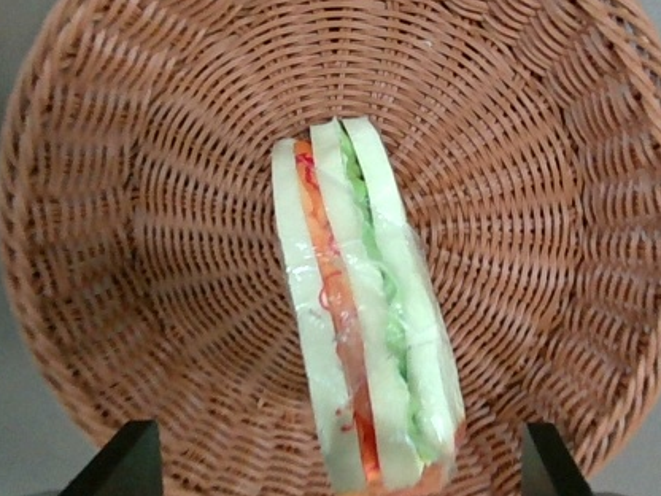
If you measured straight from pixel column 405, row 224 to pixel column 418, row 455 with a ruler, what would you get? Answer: 85 mm
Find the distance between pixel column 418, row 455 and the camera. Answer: 195 mm
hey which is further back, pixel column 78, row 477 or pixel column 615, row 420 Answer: pixel column 615, row 420
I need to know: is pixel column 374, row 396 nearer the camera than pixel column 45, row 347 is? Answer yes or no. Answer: yes
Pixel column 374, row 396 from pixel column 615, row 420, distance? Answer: 111 mm
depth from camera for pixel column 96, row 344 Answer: 297 mm
